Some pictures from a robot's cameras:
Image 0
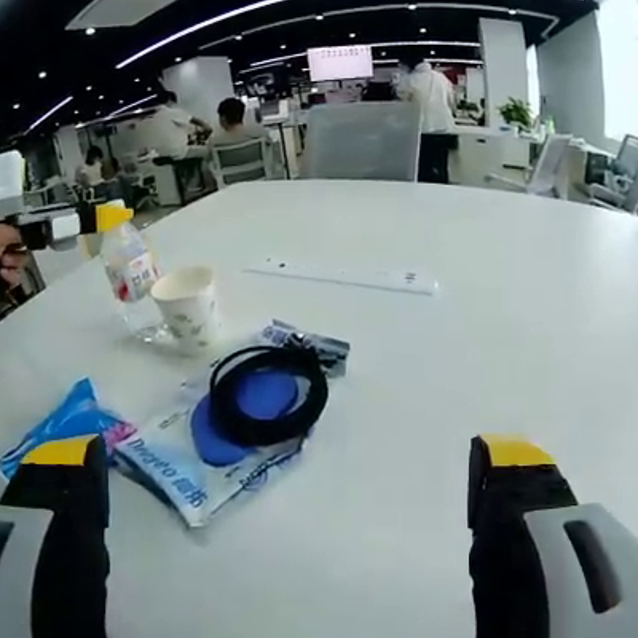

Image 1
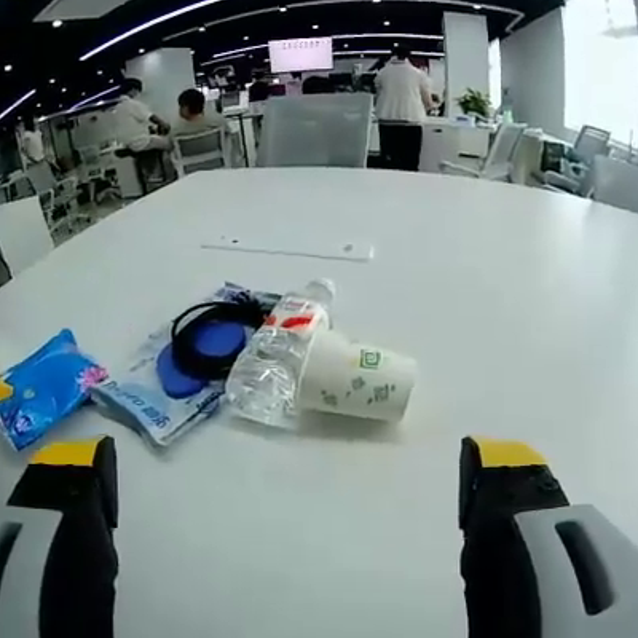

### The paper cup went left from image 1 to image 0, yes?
Yes

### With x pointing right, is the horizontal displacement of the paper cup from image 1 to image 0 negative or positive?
Negative

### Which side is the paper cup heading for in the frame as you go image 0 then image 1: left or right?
Right

